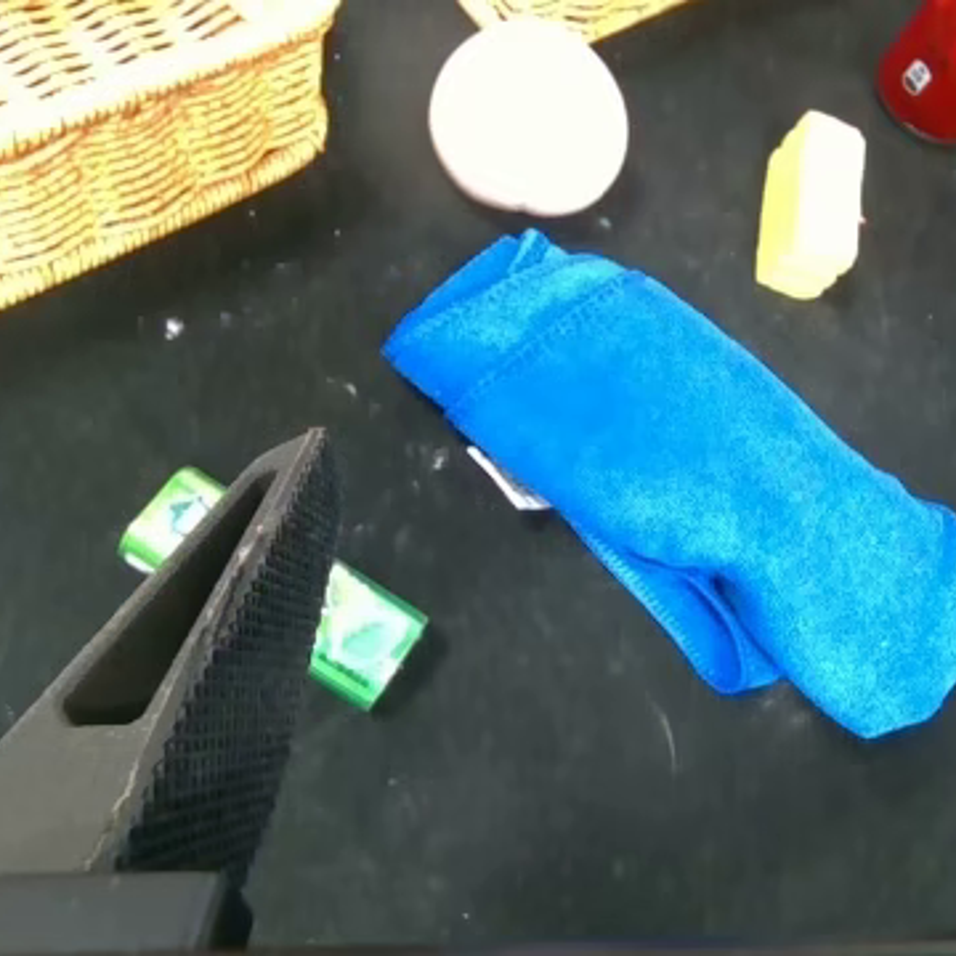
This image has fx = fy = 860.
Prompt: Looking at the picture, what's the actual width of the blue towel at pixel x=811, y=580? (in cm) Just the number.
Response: 8.1

